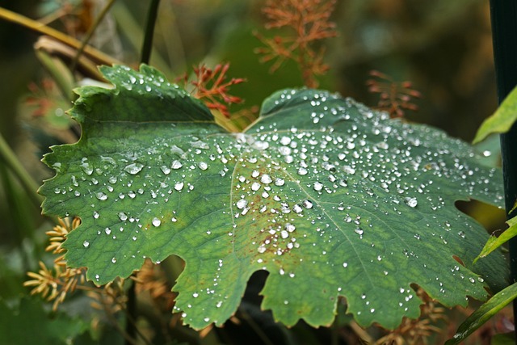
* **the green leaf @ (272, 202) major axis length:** 20 cm
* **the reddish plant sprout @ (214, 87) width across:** 3 cm
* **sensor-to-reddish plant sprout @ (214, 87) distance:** 44 cm
